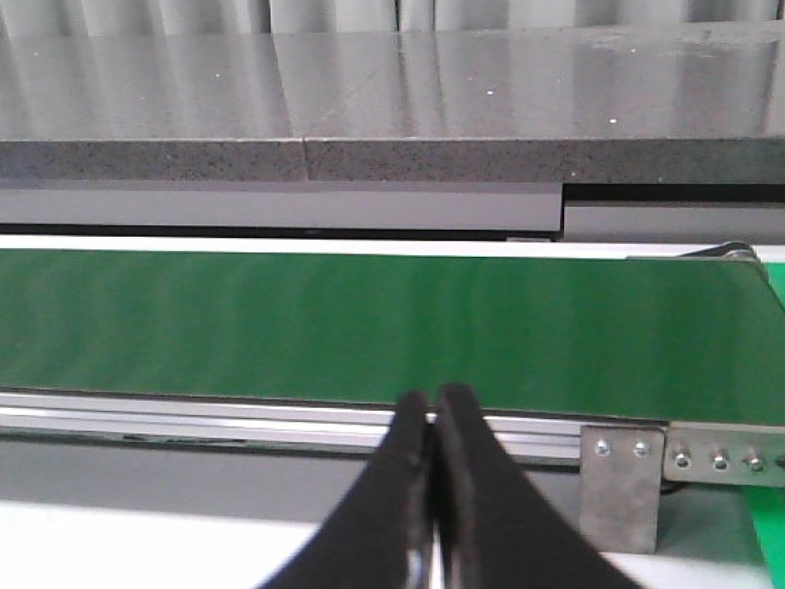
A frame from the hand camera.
> Tapping the metal bracket located at (x=621, y=482) on its right side as the camera sees it: will that move the metal bracket located at (x=621, y=482) away from the green belt located at (x=378, y=331)?
[A] yes
[B] no
[B]
> If you rotated the image a full 360 degrees, which side of the green belt located at (x=378, y=331) would the metal bracket located at (x=621, y=482) be on, right or left?
[A] left
[B] right
[B]
